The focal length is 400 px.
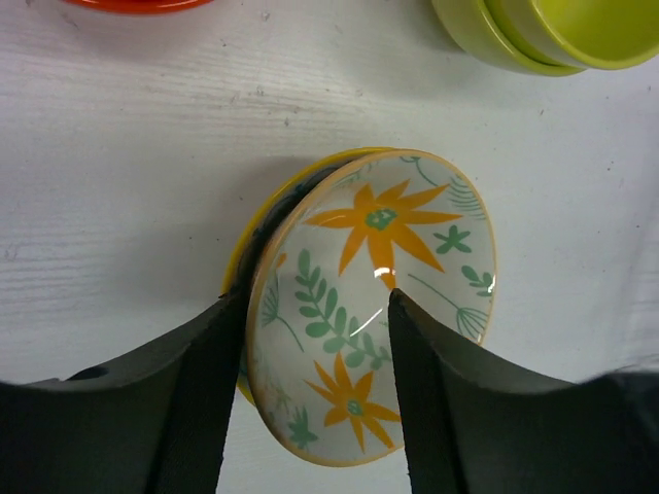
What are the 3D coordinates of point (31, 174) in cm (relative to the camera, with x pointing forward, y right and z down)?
(15.3, -11.7, -2.9)

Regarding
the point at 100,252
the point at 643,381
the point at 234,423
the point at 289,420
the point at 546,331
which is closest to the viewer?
the point at 643,381

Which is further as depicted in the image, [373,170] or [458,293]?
[458,293]

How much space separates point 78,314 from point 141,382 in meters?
0.13

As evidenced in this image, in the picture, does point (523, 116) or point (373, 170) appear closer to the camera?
point (373, 170)

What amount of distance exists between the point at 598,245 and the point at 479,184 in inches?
5.11

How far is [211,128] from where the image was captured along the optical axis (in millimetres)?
173

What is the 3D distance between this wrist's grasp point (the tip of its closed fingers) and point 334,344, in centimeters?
4.0

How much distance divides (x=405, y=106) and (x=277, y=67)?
2.70 inches

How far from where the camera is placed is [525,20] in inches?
5.47

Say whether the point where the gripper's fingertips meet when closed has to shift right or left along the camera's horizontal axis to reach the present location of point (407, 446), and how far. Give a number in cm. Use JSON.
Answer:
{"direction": "right", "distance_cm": 2.9}

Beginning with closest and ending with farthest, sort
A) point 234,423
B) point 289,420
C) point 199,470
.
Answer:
point 199,470 < point 289,420 < point 234,423

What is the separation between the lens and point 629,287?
32.6 cm

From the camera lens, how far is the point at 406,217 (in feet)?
0.59

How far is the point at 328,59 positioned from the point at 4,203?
14.6cm

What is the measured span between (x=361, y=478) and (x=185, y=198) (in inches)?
8.18

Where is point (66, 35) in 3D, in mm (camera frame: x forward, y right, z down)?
(147, -100, -79)

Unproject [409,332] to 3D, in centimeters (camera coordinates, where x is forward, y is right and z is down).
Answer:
(11.1, 2.0, 2.3)

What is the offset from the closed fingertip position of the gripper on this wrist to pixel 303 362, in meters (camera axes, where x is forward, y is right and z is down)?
(0.020, -0.006, 0.023)

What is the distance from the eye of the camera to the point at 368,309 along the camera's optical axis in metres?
0.20

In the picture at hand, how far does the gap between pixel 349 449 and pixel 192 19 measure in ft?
0.59

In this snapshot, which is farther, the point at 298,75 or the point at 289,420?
the point at 298,75

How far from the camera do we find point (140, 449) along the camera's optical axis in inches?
2.61

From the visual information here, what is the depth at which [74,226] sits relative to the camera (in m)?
0.16

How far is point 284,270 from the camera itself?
6.80 inches

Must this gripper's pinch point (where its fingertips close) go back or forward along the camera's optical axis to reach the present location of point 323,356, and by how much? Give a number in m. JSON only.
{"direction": "forward", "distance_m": 0.029}

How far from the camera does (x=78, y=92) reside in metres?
0.15
